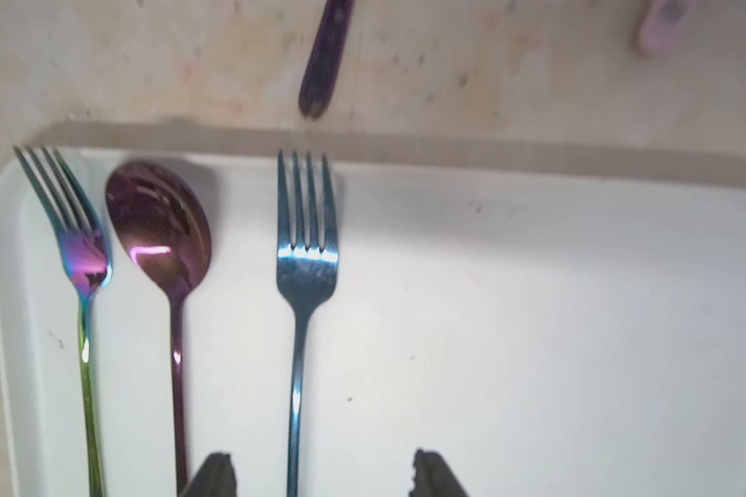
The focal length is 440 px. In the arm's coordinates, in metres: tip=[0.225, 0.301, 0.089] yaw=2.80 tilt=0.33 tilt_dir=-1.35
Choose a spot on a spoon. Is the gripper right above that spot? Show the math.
Spoon: pixel (158, 218)
Spot straight below the gripper: (369, 304)
Gap right in the image ≈ -0.071 m
Gap up in the image ≈ 0.033 m
Image right, in the arm's axes = (cos(yaw), sin(yaw)) = (cos(2.80), sin(2.80)) = (-0.942, 0.335)
Image up, in the arm's axes = (-sin(yaw), cos(yaw)) = (-0.335, -0.942)
Move = gap right * image right + gap up * image up = -0.071 * (-0.942, 0.335) + 0.033 * (-0.335, -0.942) = (0.056, -0.055) m
Goal = tip + move = (0.225, 0.301) + (0.056, -0.055) = (0.281, 0.246) m
Distance to move = sqrt(0.056^2 + (-0.055)^2) = 0.078 m
Lined up (within 0.02 m)? 0.078 >= 0.02, so no
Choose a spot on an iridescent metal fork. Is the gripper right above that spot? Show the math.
Iridescent metal fork: pixel (67, 208)
Spot straight below the gripper: (369, 304)
Gap right in the image ≈ -0.117 m
Gap up in the image ≈ 0.033 m
Image right, in the arm's axes = (cos(yaw), sin(yaw)) = (cos(2.80), sin(2.80)) = (-0.942, 0.335)
Image up, in the arm's axes = (-sin(yaw), cos(yaw)) = (-0.335, -0.942)
Move = gap right * image right + gap up * image up = -0.117 * (-0.942, 0.335) + 0.033 * (-0.335, -0.942) = (0.099, -0.070) m
Goal = tip + move = (0.225, 0.301) + (0.099, -0.070) = (0.324, 0.231) m
Distance to move = sqrt(0.099^2 + (-0.070)^2) = 0.121 m
Lined up (within 0.02 m)? 0.121 >= 0.02, so no
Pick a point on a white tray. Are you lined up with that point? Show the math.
White tray: pixel (591, 335)
Spot straight below the gripper: (369, 304)
Gap right in the image ≈ 0.080 m
Gap up in the image ≈ -0.006 m
Image right, in the arm's axes = (cos(yaw), sin(yaw)) = (cos(2.80), sin(2.80)) = (-0.942, 0.335)
Image up, in the arm's axes = (-sin(yaw), cos(yaw)) = (-0.335, -0.942)
Move = gap right * image right + gap up * image up = 0.080 * (-0.942, 0.335) + (-0.006) * (-0.335, -0.942) = (-0.073, 0.032) m
Goal = tip + move = (0.225, 0.301) + (-0.073, 0.032) = (0.152, 0.333) m
Distance to move = sqrt((-0.073)^2 + 0.032^2) = 0.080 m
Lined up (within 0.02 m)? 0.080 >= 0.02, so no
